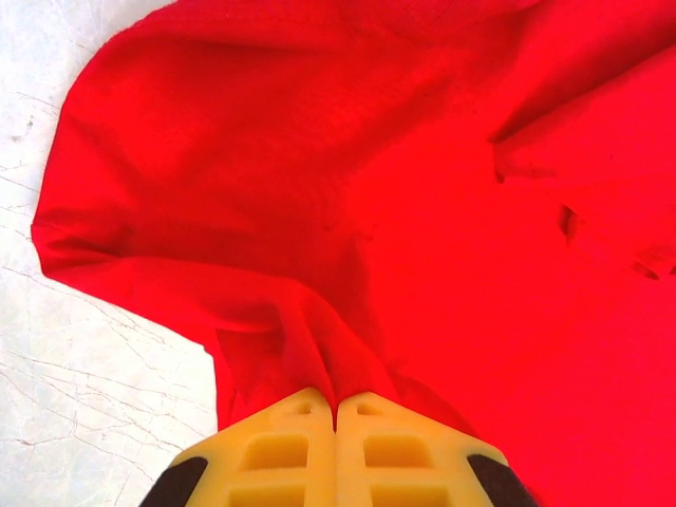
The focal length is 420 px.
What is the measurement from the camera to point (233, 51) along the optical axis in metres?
0.131

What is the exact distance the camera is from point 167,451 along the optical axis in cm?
18.9

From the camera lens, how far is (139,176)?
0.140 meters

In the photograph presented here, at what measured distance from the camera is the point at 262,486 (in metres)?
0.058

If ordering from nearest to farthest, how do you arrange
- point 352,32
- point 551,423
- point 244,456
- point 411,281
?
point 244,456 < point 352,32 < point 411,281 < point 551,423

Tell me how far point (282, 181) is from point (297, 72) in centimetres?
3.6

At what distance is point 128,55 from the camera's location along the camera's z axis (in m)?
0.125

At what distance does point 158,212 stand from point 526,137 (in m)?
0.133

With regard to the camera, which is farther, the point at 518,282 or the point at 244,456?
the point at 518,282

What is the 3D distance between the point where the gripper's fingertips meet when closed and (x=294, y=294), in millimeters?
46

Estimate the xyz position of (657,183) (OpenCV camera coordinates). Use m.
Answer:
(0.122, -0.027, 0.153)

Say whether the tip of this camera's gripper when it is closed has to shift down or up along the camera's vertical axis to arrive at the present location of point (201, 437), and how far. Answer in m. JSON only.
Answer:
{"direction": "down", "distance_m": 0.049}

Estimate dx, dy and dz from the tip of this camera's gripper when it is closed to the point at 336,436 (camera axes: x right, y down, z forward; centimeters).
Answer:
(0.0, -0.5, -2.4)

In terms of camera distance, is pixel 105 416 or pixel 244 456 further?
pixel 105 416

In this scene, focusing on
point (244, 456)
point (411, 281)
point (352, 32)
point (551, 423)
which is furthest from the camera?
point (551, 423)

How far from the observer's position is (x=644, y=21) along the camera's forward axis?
0.141 m

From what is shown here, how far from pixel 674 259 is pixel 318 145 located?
15.2 centimetres

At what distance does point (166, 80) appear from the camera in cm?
13.1

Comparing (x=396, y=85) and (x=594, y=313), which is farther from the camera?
(x=594, y=313)

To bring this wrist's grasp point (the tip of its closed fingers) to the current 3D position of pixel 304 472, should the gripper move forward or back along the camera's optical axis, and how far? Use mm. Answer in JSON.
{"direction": "back", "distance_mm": 33}

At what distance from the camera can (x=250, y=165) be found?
0.475 ft

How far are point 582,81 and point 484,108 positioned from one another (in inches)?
1.47

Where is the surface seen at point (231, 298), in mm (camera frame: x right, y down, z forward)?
(-34, 15, 140)

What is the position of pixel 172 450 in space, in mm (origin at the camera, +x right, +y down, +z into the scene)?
(-73, 90, 189)

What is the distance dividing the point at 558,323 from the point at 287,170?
0.135 m

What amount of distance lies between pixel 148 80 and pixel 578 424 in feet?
0.781

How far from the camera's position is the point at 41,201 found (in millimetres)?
136
